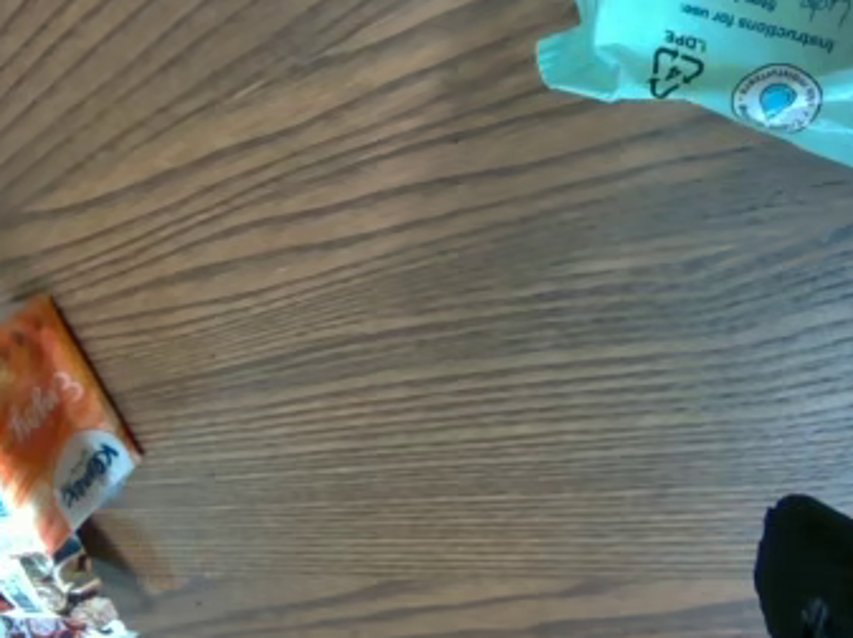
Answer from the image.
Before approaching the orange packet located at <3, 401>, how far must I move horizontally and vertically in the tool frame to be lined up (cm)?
left 12.0 cm and down 8.9 cm
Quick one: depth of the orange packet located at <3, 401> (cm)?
about 26.6 cm
